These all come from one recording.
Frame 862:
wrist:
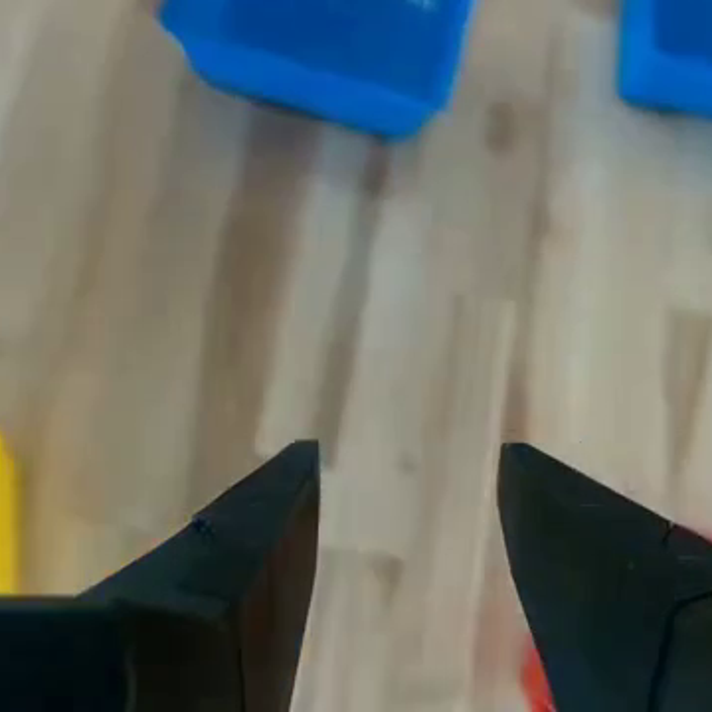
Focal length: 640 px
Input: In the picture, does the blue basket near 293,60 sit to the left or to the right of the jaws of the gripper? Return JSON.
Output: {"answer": "left"}
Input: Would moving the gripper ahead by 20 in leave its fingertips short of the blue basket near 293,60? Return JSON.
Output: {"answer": false}
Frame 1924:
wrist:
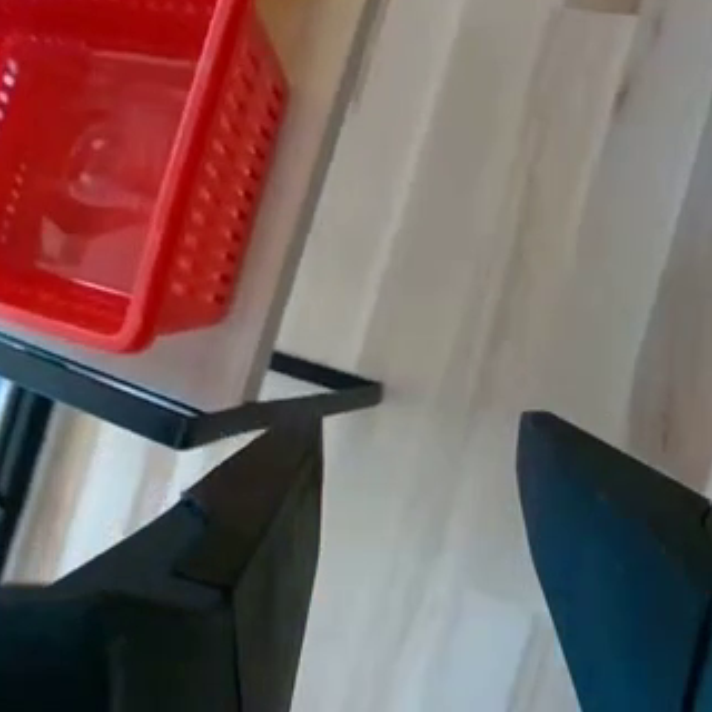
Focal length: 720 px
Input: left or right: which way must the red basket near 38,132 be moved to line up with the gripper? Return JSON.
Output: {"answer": "right"}
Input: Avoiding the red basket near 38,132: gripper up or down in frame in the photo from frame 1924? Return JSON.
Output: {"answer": "down"}
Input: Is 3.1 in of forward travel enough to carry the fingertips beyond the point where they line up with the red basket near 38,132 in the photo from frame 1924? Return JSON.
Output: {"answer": false}
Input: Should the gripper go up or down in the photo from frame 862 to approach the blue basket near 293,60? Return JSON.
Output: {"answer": "up"}
